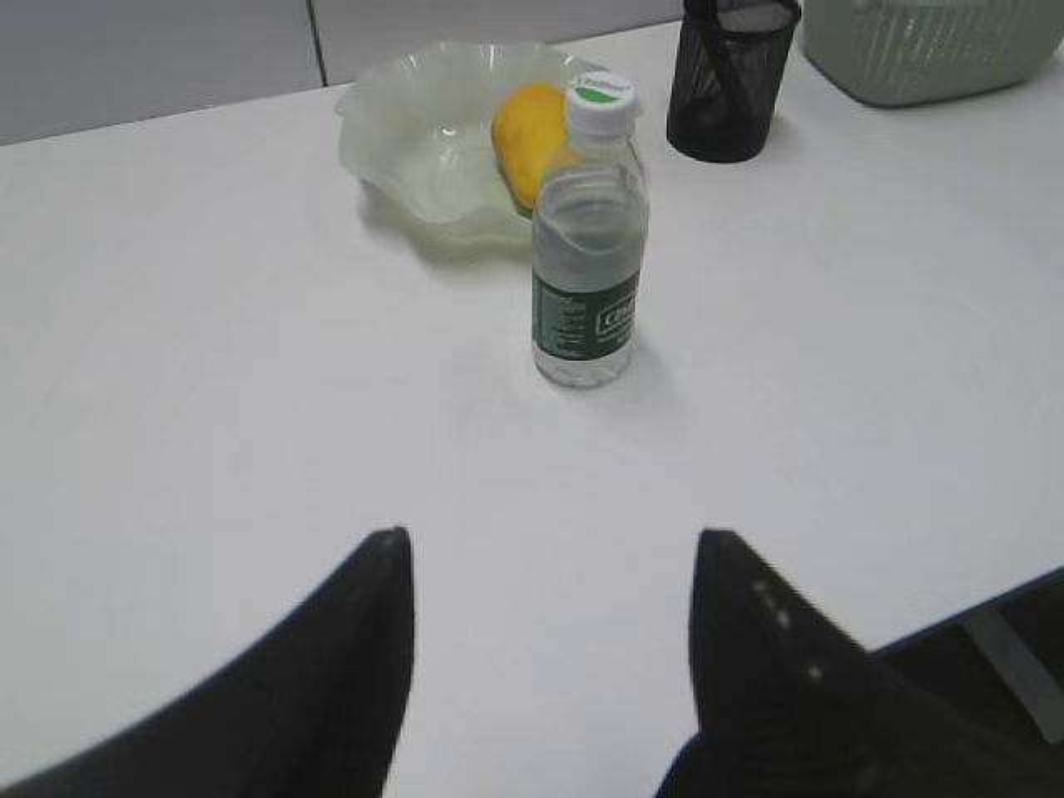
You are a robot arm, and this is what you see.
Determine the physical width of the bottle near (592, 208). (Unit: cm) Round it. Just about 5cm.
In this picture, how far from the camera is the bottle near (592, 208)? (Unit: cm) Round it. Maybe 38cm.
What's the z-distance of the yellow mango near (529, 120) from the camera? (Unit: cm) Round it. Roughly 56cm from the viewpoint.
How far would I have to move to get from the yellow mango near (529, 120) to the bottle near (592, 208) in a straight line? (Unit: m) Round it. About 0.20m.
